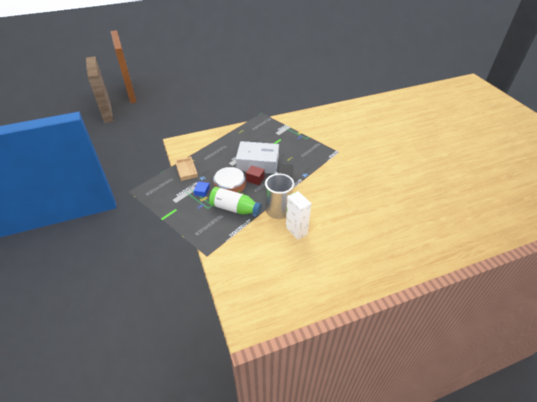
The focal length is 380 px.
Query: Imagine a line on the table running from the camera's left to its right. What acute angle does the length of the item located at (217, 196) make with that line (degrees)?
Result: around 22 deg
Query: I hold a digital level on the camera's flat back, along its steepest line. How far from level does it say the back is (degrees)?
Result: around 45 deg
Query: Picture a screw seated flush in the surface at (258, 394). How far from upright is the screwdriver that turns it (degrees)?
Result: around 90 deg
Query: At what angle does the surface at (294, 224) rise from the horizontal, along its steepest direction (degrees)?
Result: around 90 deg
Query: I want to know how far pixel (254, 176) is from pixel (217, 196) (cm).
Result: around 13.0 cm
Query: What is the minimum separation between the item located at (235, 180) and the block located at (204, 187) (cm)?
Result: around 1.3 cm
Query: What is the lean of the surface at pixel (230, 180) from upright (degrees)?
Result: around 90 deg
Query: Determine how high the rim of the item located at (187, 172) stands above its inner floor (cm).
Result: around 0.9 cm
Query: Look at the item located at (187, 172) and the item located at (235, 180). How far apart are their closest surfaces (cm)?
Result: around 5.8 cm
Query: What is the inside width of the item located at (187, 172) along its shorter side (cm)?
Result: around 4.0 cm
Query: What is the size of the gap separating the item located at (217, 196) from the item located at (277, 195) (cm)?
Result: around 1.0 cm
